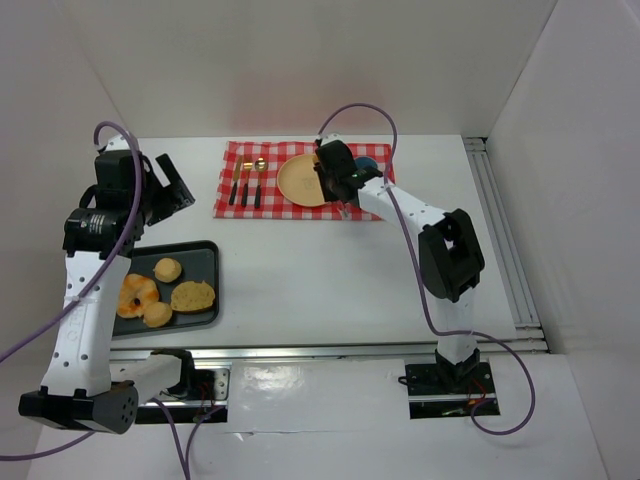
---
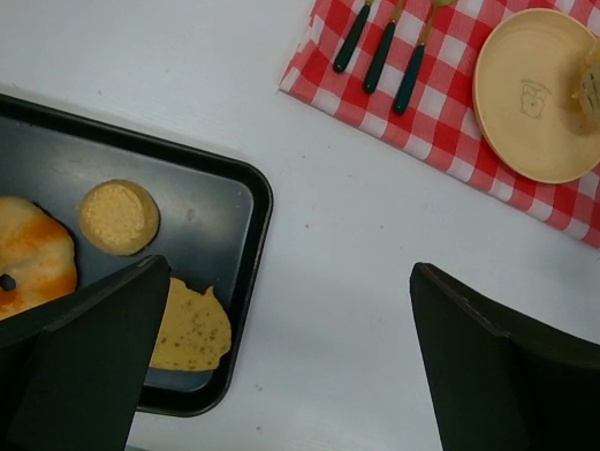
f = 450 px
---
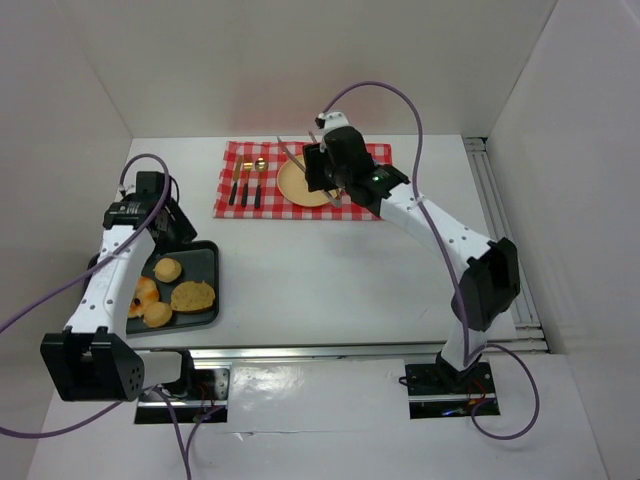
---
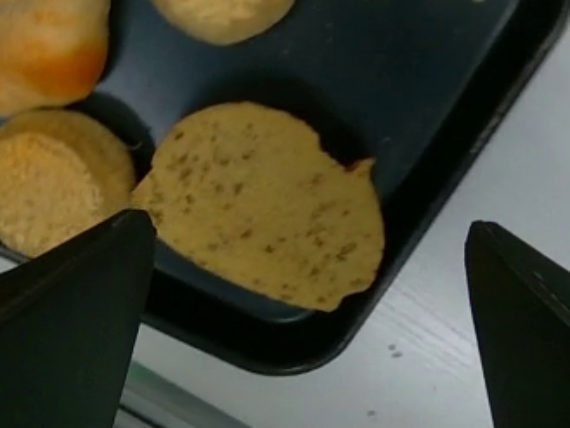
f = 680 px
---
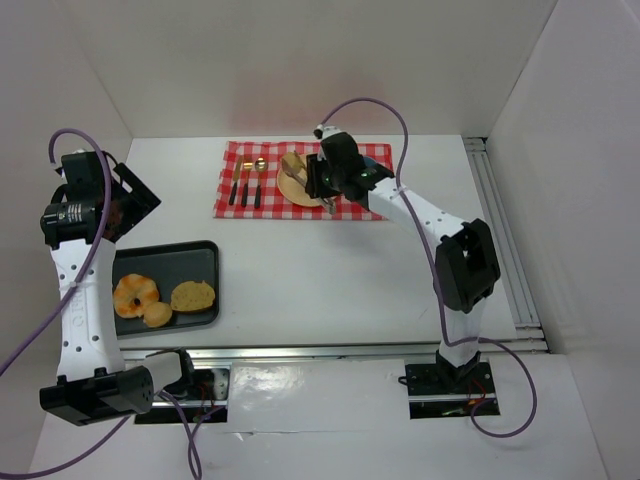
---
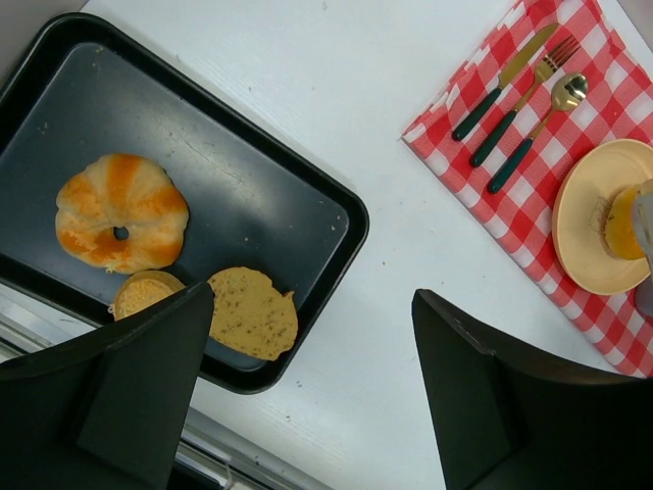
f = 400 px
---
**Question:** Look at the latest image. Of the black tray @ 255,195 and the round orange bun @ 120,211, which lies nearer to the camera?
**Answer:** The round orange bun

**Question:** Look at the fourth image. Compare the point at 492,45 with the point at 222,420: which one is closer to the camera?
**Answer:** The point at 492,45

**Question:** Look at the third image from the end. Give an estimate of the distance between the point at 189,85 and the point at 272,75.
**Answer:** 4 cm

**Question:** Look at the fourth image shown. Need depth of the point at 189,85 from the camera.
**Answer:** 30 cm

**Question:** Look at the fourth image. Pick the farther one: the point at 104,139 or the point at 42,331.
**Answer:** The point at 104,139

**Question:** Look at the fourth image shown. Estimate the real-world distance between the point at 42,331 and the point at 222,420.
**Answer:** 29 cm

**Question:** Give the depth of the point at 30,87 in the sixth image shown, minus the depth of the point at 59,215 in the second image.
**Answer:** -7 cm

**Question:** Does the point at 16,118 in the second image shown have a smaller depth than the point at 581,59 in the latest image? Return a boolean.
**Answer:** True

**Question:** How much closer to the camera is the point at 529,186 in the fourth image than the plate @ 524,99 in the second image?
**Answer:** 21 cm

